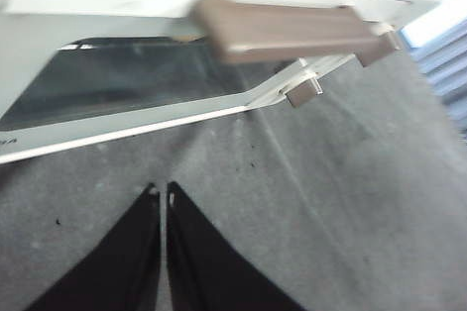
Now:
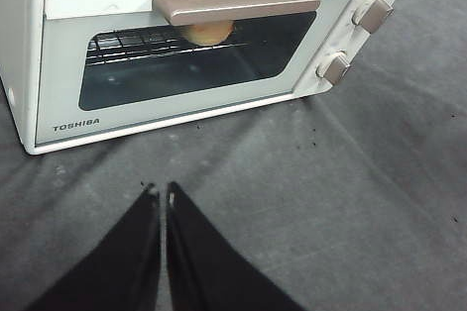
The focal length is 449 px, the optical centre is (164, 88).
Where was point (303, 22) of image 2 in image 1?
hidden
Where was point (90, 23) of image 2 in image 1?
[73, 24]
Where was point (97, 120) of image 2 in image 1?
[14, 140]
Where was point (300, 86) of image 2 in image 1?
[257, 101]
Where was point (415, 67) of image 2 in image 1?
[336, 78]
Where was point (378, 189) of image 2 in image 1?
[306, 226]
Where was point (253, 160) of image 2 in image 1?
[193, 187]
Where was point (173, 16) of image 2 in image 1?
[227, 48]
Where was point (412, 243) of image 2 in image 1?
[333, 292]
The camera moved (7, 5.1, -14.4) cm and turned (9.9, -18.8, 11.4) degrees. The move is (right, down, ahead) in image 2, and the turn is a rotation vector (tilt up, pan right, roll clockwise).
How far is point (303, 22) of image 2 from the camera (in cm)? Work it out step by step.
In image 1: hidden, so can't triangulate
Depth by eye ≈ 43.7 cm
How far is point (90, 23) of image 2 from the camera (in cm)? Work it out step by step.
In image 1: (73, 24)
Lens distortion: small
Without the rotation = (73, 24) rotated by (-9.9, 18.8, -11.4) degrees = (218, 107)
Disparity in x = 218 - 90 = 128 px
Pixels from centre = 218 - 164 = 54 px
Depth = (focal length * move right - pixels from centre * move ahead) / disparity = (449 * 7 - 54 * (-14.4)) / 128 = (3143 - (-777.6)) / 128 = 3920.6 / 128 = 30.6 cm
